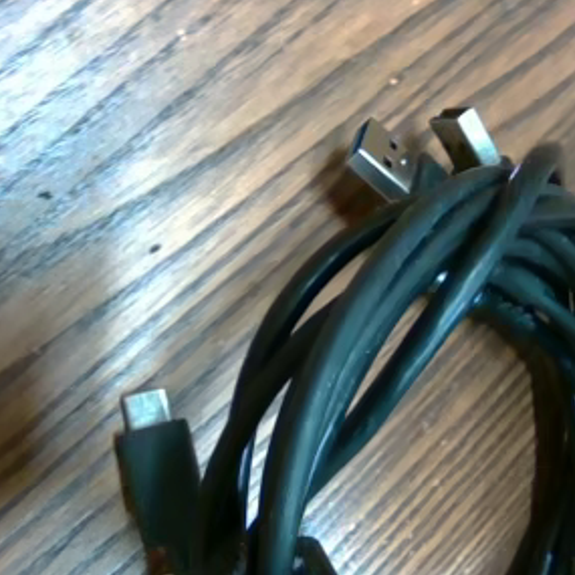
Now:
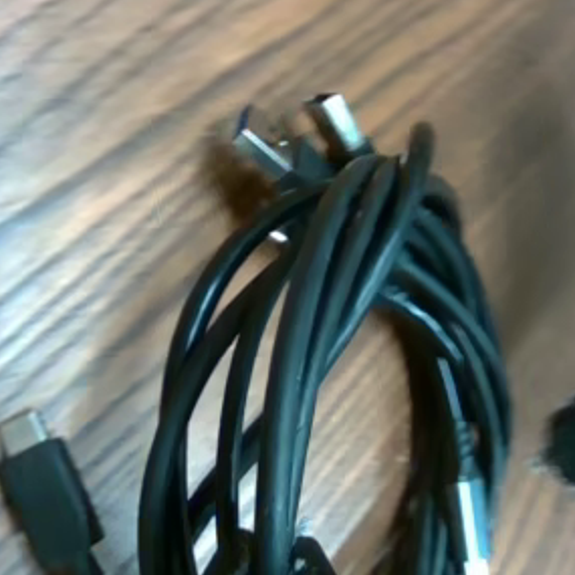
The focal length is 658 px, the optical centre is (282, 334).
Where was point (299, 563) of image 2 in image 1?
on the gripper
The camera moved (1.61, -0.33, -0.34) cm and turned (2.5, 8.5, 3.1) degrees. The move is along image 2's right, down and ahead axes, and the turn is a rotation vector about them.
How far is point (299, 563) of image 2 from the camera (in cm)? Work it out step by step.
Match in image 1: it moves with the camera, so can't triangulate
Depth ≈ 8.0 cm
